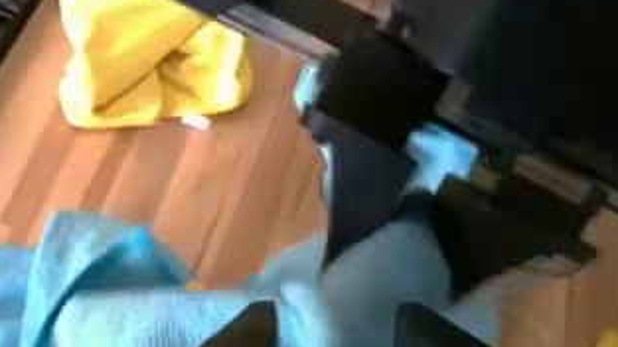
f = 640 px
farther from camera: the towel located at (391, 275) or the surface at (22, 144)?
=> the surface at (22, 144)
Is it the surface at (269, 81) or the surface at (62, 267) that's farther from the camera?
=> the surface at (269, 81)
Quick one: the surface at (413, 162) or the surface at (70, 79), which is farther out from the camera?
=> the surface at (70, 79)
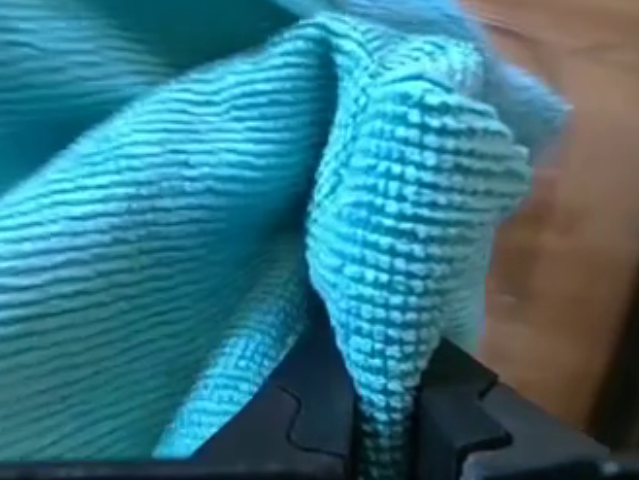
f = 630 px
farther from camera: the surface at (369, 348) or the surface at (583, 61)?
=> the surface at (583, 61)
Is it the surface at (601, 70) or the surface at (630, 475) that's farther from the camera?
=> the surface at (601, 70)
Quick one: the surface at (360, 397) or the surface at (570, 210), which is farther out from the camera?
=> the surface at (570, 210)
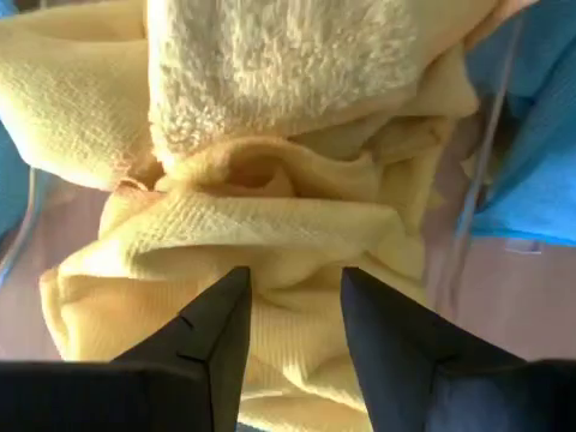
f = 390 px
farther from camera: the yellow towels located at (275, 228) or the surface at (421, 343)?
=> the yellow towels located at (275, 228)
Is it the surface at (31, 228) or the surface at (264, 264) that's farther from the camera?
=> the surface at (31, 228)
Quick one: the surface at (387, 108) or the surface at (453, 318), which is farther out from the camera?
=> the surface at (453, 318)
